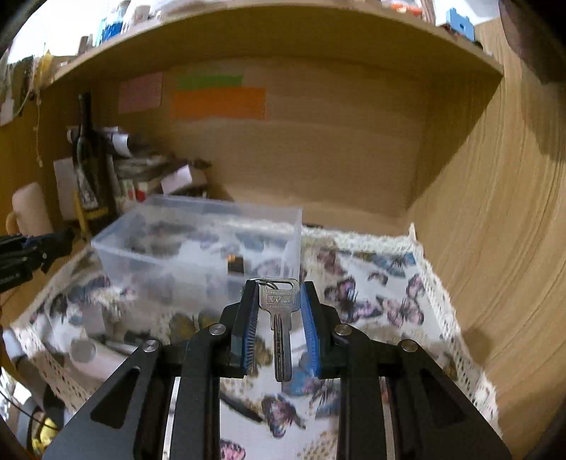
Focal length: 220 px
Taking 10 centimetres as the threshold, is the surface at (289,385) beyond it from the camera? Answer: Yep.
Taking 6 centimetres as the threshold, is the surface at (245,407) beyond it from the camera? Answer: Yep.
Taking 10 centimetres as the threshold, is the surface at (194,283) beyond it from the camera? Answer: Yep.
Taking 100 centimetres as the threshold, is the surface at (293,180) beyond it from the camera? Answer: Nope.
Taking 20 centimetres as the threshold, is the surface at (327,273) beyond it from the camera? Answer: Yep.
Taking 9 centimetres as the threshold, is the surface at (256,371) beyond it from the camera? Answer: Yep.
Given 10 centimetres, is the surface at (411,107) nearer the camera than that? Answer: Nope.
